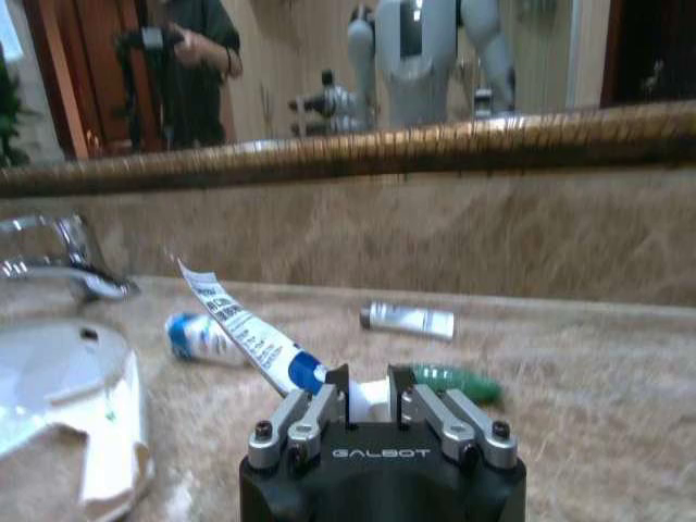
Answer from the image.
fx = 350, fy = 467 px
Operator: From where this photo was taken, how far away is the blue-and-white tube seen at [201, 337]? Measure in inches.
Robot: 16.4 in
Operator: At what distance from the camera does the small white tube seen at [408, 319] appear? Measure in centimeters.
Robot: 43.0 cm
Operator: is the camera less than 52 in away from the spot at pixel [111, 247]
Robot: Yes
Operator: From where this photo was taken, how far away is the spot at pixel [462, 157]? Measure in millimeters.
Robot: 446 mm
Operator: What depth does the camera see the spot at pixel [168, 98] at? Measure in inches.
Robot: 55.9 in
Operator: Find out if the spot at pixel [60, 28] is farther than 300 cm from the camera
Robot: No
